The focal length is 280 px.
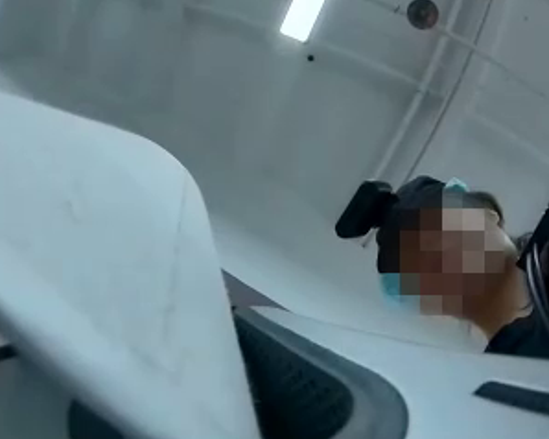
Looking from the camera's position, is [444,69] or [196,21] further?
[196,21]

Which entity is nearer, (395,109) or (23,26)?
(395,109)

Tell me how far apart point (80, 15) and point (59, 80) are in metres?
0.933

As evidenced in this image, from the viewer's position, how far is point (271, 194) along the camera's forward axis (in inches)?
106.14

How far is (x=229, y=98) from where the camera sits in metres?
2.548

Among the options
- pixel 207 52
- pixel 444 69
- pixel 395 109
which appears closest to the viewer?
pixel 444 69

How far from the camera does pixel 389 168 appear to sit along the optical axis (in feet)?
7.089

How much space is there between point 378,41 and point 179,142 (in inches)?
84.90

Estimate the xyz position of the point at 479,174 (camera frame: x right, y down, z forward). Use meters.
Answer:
(1.702, -0.310, 2.051)

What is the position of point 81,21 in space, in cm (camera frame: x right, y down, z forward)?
(-251.4, -255.5, 253.6)

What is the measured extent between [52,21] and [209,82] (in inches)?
107.88

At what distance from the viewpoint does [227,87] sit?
2.517 metres

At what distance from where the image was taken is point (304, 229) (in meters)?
2.478

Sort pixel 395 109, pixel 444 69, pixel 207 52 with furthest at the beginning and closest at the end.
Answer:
pixel 207 52, pixel 395 109, pixel 444 69

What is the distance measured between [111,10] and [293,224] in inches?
133.57

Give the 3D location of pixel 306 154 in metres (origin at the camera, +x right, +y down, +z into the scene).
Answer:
(0.304, -0.594, 2.509)

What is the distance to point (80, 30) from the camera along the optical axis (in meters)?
2.591

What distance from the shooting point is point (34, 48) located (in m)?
2.684

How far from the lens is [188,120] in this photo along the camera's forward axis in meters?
2.734

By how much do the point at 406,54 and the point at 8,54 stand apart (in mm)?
5285

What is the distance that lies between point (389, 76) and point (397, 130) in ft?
1.480

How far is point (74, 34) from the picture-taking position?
8.509 ft

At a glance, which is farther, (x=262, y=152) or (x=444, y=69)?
(x=262, y=152)
